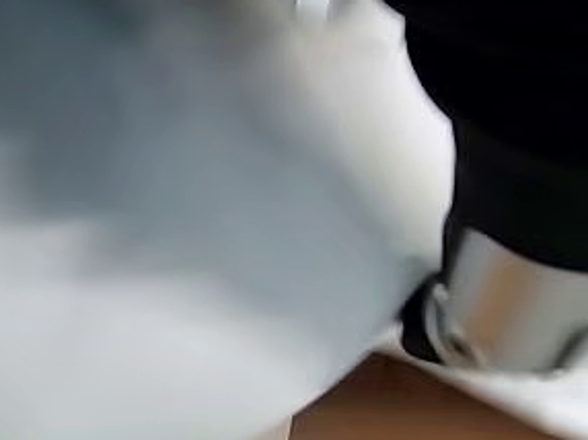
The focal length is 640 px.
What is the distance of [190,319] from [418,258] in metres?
0.051

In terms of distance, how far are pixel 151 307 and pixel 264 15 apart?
2.30 inches

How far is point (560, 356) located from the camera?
11.7cm

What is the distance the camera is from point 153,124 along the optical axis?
4.31 inches

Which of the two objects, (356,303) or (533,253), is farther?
(356,303)

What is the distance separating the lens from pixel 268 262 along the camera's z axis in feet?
0.403

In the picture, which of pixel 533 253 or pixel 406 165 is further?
pixel 406 165

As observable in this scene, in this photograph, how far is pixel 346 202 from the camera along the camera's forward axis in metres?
0.130

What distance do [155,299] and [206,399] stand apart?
2.2cm

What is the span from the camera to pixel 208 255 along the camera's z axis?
0.383 feet

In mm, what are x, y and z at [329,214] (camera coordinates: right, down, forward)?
(7, -1, 128)

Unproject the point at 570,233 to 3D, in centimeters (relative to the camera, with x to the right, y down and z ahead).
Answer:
(3.4, 0.2, 8.8)

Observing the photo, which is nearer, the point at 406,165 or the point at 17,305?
the point at 17,305

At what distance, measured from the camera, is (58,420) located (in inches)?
4.09

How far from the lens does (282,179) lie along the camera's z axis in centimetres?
12.3

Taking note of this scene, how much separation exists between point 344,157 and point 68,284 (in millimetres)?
58

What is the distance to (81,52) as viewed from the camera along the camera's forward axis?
10.2cm

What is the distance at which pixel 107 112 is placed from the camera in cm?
10.5

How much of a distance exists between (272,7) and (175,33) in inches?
0.87

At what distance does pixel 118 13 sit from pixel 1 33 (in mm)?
20

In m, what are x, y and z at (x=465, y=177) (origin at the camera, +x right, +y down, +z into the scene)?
(0.022, -0.006, 0.090)
